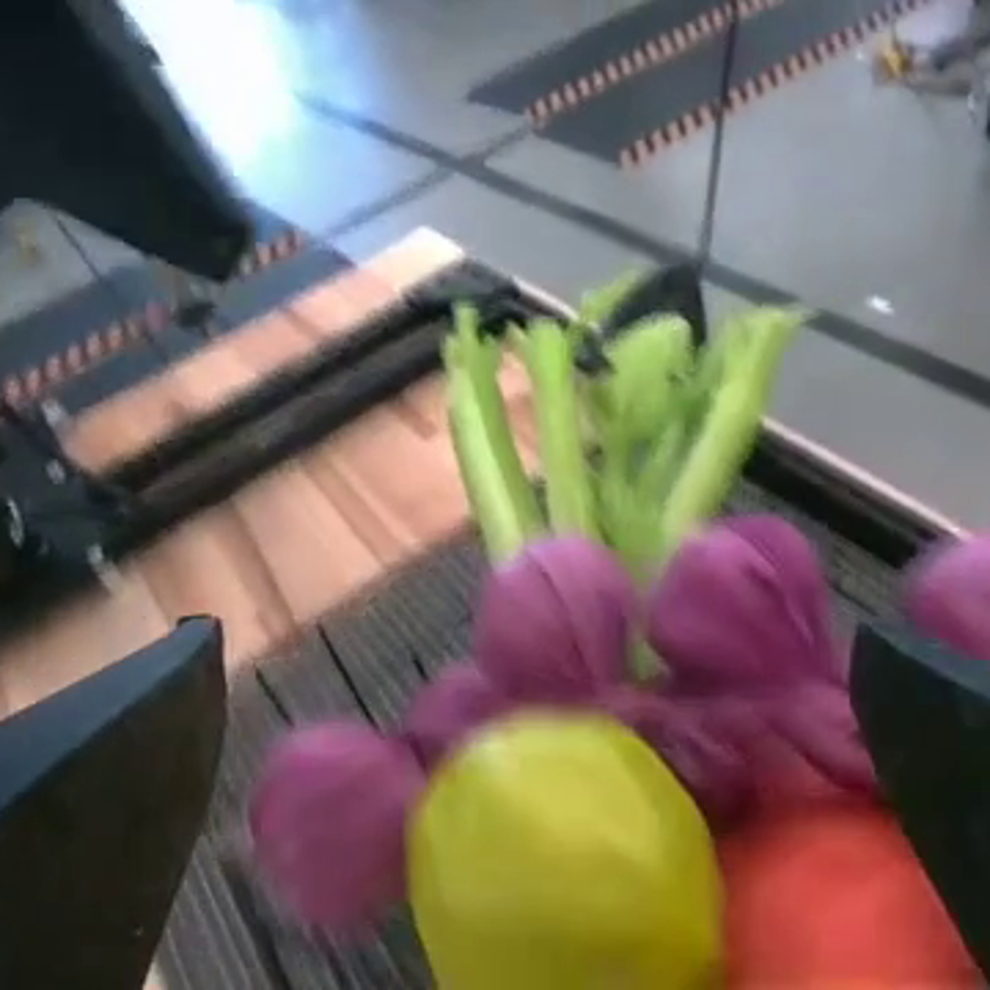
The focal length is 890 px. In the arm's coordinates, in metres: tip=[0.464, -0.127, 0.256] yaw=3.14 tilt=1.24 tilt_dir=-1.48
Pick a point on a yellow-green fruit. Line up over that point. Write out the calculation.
Yellow-green fruit: at (556, 842)
Where the gripper would land: below the image
Gap right in the image: about -0.015 m
Gap up in the image: about 0.019 m
Image right, in the arm's axes = (cos(yaw), sin(yaw)) = (cos(3.14), sin(3.14)) = (-1.000, 0.002)
Image up, in the arm's axes = (-sin(yaw), cos(yaw)) = (-0.002, -1.000)
Move = gap right * image right + gap up * image up = -0.015 * (-1.000, 0.002) + 0.019 * (-0.002, -1.000) = (0.015, -0.019) m
New position = tip + move = (0.464, -0.127) + (0.015, -0.019) = (0.479, -0.146) m
Length of the move = sqrt(0.015^2 + (-0.019)^2) = 0.024 m
Lined up already (within 0.02 m)? 0.024 >= 0.02, so no
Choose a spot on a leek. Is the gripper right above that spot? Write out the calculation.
Leek: at (639, 430)
Where the gripper would land: below the image
Gap right in the image: about 0.023 m
Gap up in the image: about 0.197 m
Image right, in the arm's axes = (cos(yaw), sin(yaw)) = (cos(3.14), sin(3.14)) = (-1.000, 0.002)
Image up, in the arm's axes = (-sin(yaw), cos(yaw)) = (-0.002, -1.000)
Move = gap right * image right + gap up * image up = 0.023 * (-1.000, 0.002) + 0.197 * (-0.002, -1.000) = (-0.023, -0.197) m
New position = tip + move = (0.464, -0.127) + (-0.023, -0.197) = (0.441, -0.324) m
Length of the move = sqrt((-0.023)^2 + (-0.197)^2) = 0.198 m
Lined up (within 0.02 m)? 0.198 >= 0.02, so no
